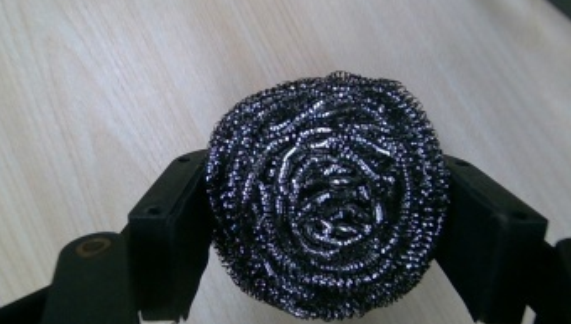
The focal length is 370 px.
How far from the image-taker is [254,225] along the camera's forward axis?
2.69 inches

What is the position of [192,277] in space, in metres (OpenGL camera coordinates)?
(-0.019, -0.024, -0.076)

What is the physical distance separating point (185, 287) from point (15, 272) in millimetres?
120

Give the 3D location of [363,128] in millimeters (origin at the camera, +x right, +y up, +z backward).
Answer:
(14, 6, -65)

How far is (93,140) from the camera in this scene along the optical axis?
146 mm

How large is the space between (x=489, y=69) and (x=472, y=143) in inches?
1.11

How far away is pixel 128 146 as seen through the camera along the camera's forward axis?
145mm

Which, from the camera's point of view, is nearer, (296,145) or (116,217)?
(296,145)

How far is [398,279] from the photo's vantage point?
6.9cm

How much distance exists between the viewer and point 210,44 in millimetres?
142

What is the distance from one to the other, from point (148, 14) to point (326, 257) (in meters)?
0.125

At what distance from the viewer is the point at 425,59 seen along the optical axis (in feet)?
0.448

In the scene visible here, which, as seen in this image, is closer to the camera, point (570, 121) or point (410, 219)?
point (410, 219)

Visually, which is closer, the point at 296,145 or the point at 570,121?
the point at 296,145

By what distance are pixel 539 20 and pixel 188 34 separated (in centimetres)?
13.3

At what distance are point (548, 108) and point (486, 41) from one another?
34 millimetres

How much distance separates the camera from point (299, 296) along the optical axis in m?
0.069

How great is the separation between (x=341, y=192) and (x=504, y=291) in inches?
1.37

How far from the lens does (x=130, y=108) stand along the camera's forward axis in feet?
0.474

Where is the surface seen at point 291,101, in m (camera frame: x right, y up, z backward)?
(0.001, 0.011, -0.069)

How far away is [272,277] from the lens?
0.069 m
